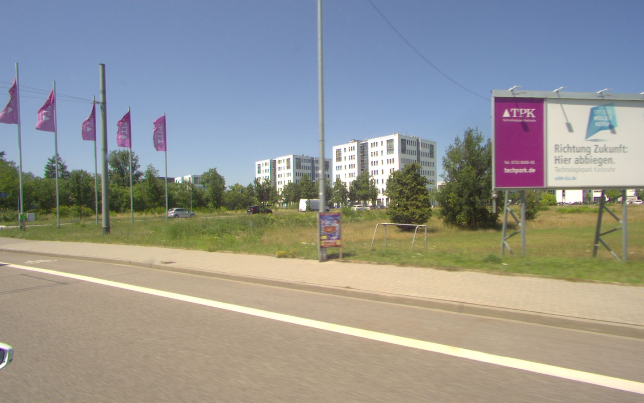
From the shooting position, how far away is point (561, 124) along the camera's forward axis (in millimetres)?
15216

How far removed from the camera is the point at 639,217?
6378cm

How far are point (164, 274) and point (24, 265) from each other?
15.8 ft

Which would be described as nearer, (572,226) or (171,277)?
(171,277)

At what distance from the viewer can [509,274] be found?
23.4 feet

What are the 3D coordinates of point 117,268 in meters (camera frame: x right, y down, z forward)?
(-5.38, 1.70, 9.40)

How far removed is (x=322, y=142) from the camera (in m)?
9.43

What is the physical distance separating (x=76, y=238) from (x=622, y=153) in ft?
84.1

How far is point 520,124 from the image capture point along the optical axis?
49.2 ft

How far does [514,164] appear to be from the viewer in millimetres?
14936

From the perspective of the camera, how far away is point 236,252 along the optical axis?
11288mm

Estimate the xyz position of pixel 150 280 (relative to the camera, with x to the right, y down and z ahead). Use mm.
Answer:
(-3723, 1652, 7740)

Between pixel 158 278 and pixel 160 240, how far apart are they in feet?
24.1

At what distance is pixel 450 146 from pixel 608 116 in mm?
36839

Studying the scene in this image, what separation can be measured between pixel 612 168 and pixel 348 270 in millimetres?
14492

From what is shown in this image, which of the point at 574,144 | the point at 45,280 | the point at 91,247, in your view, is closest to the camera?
the point at 45,280

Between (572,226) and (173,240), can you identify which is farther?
(572,226)

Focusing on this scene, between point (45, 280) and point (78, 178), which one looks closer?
point (45, 280)

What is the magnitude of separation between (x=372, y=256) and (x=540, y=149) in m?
10.3

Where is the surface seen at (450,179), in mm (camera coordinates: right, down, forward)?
(18146, -3019, 49705)

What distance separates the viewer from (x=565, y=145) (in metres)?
15.2

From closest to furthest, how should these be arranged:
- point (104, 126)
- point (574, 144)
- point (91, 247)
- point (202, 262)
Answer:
1. point (202, 262)
2. point (91, 247)
3. point (574, 144)
4. point (104, 126)

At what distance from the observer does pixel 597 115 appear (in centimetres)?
1542
